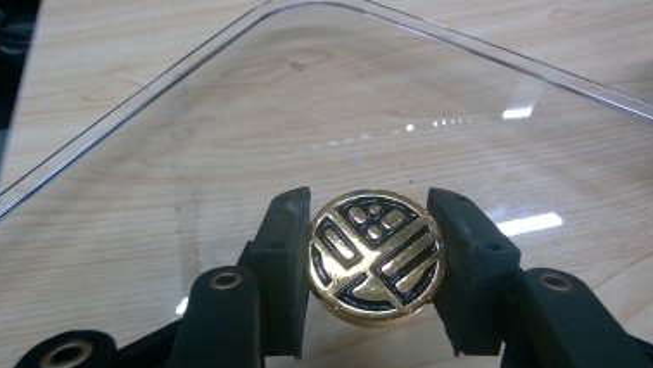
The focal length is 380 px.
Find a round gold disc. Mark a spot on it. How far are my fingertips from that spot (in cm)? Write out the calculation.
Where the fingertips would meet: pixel (365, 232), depth ≈ 11.4 cm
Round gold disc: pixel (375, 254), depth ≈ 8.4 cm
Ahead = object depth - fingertip depth = 8.4 - 11.4 = -3.0 cm
Right of the fingertips ≈ 0.0 cm
Down from the fingertips ≈ 0.3 cm
Total distance = √(ahead² + right² + down²) = √((-3.0)² + 0.0² + 0.3²) = 3.0 cm
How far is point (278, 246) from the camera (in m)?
0.077
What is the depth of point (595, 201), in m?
0.157
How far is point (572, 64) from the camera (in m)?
0.203
